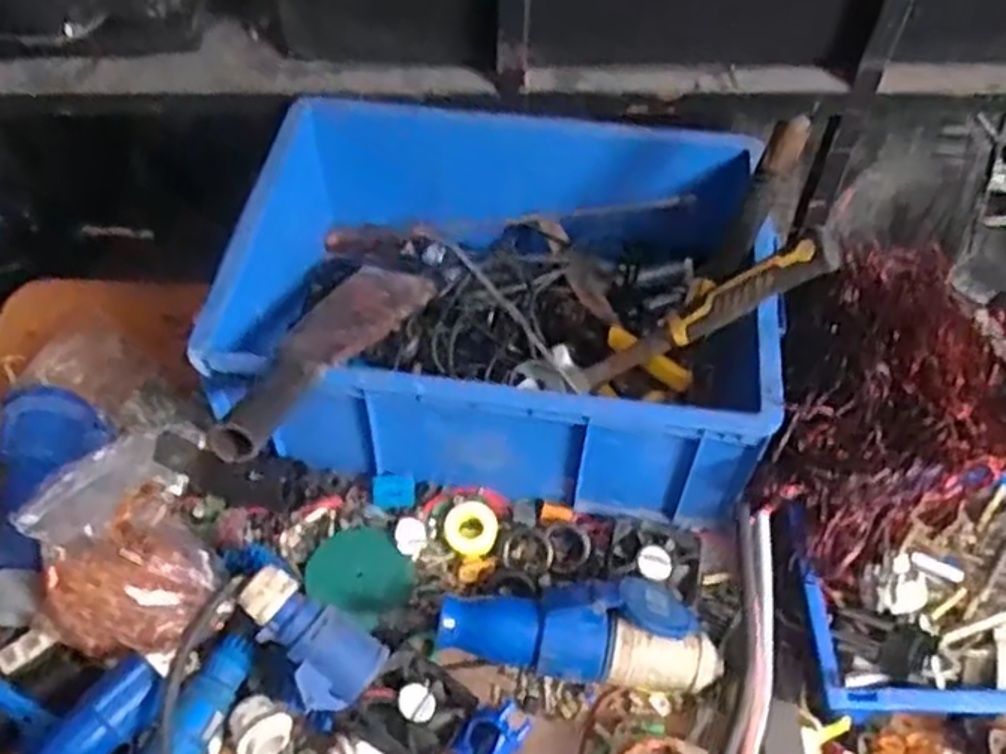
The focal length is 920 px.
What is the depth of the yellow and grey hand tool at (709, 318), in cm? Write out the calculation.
Edges: (576, 386), (839, 243)
Physical size across the view: about 26.4 cm
Size in pixels = sqrt((839 - 576)^2 + (386 - 243)^2) = 299 px
Depth = focal length * physical size / size in pixels = 920 * 26.4 / 299 = 81.2 cm
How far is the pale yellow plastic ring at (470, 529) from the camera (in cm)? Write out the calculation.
Edges: (471, 499), (470, 559)
Physical size across the view: about 5.4 cm
Size in pixels = sqrt((471 - 470)^2 + (559 - 499)^2) = 60 px
Depth = focal length * physical size / size in pixels = 920 * 5.4 / 60 = 82.8 cm
